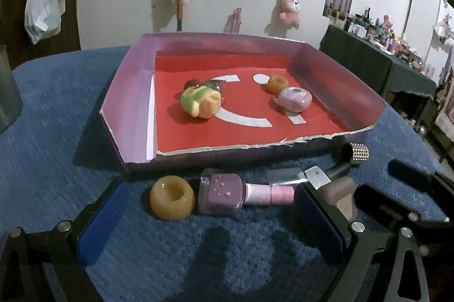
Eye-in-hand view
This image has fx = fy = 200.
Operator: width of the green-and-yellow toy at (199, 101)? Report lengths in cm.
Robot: I'd estimate 4.6 centimeters.
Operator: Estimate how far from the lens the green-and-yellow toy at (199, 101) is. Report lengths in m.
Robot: That's 0.220 meters.
